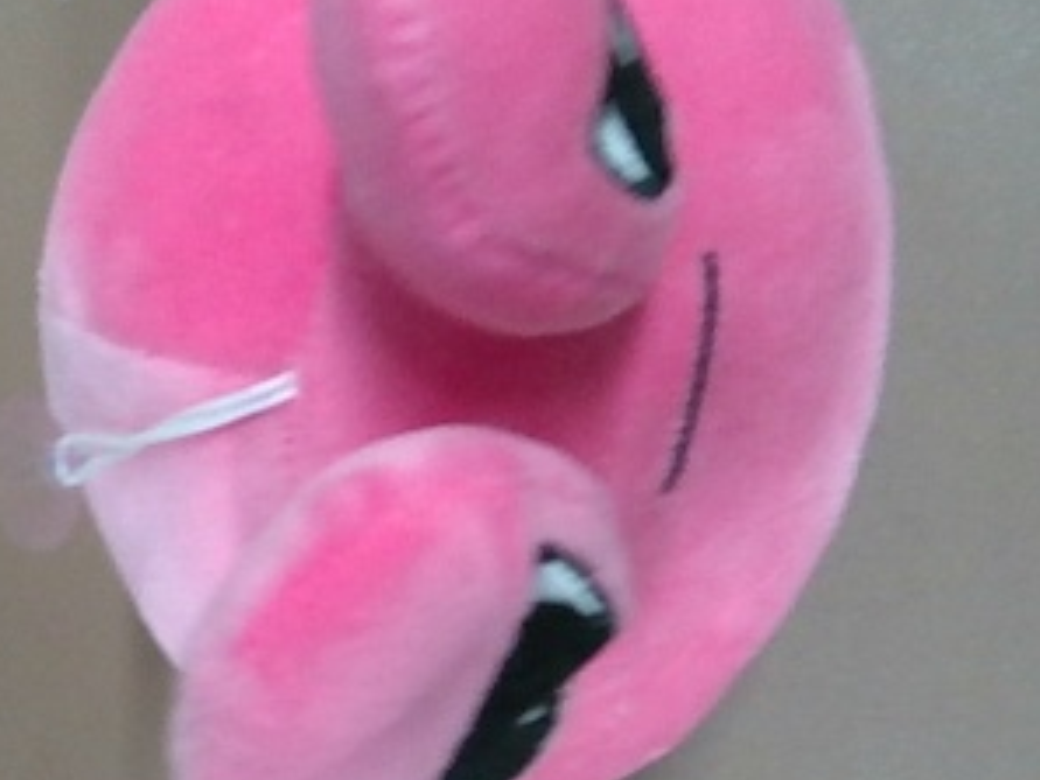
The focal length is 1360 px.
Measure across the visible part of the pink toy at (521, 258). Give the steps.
Physical size: about 13.7 cm
Edge pixels: (64, 427), (872, 129)
Size in the image = sqrt((872 - 64)^2 + (427 - 129)^2) = 861 px
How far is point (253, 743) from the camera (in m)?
0.138
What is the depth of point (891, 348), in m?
0.298
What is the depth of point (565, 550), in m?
0.148
